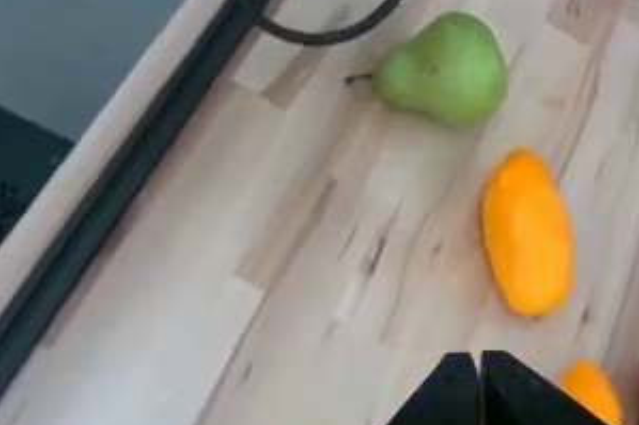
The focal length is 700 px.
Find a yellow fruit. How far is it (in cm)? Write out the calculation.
Pixel: (526, 227)
Edges: (502, 161), (552, 311)
Apparent span = sqrt((552 - 502)^2 + (311 - 161)^2) = 158 px
True span ≈ 10.5 cm
Depth = focal length * true span / apparent span = 700 * 10.5 / 158 = 46.5 cm
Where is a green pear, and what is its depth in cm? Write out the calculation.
Pixel: (441, 77)
Edges: (400, 110), (497, 44)
Apparent span = sqrt((497 - 400)^2 + (110 - 44)^2) = 117 px
True span ≈ 7.8 cm
Depth = focal length * true span / apparent span = 700 * 7.8 / 117 = 46.7 cm
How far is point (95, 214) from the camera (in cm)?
39.0
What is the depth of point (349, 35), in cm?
49.0
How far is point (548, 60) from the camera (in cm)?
54.8
